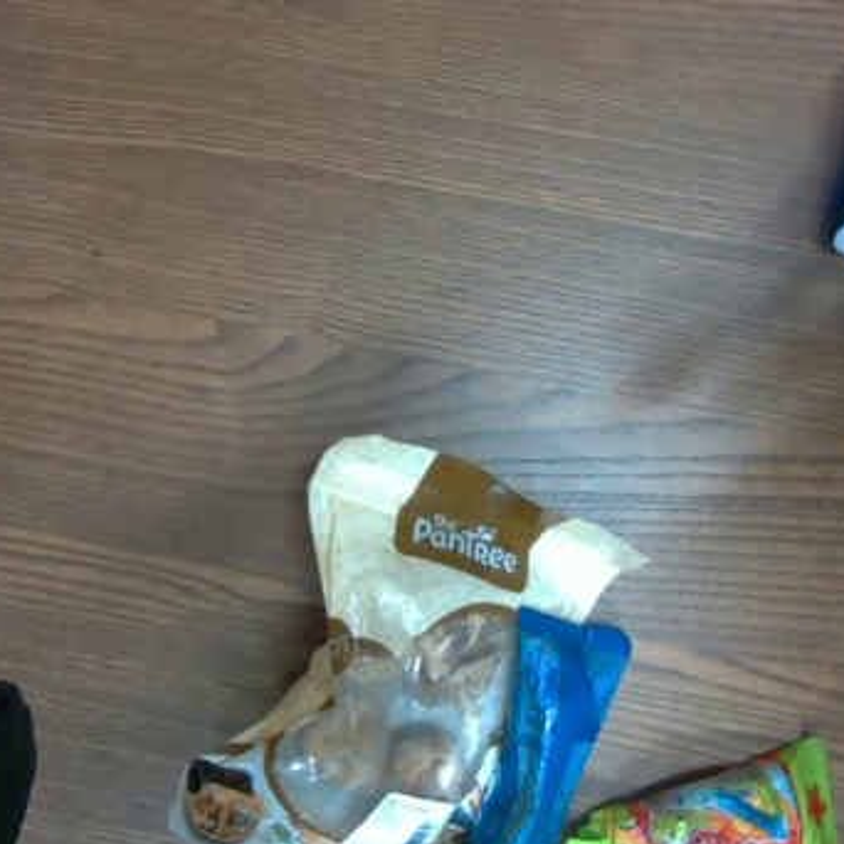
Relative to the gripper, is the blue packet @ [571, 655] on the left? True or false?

False.

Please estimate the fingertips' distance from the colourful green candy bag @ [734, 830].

It measures 33.6 cm.

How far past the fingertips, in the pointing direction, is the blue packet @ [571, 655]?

The blue packet @ [571, 655]: 22.6 cm.

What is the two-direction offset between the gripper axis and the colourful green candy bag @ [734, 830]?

Move the gripper 13.4 cm right and 24.8 cm down.

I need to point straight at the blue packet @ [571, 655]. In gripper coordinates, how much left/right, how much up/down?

In the gripper's own frame, pointing the fingers straight at the blue packet @ [571, 655] calls for a shift of 6.0 cm right and 18.2 cm down.

